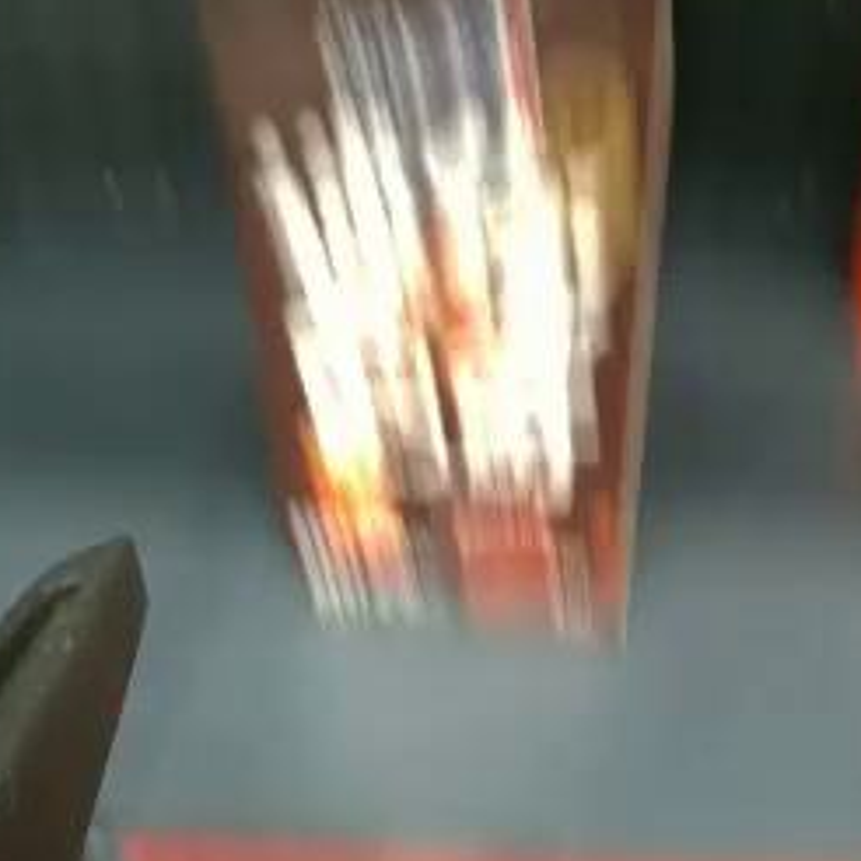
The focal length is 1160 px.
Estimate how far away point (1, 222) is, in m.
0.467
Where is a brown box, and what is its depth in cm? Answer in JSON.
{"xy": [439, 110], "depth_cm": 25.6}
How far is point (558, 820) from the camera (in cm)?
25.4
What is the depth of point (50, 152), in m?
0.451
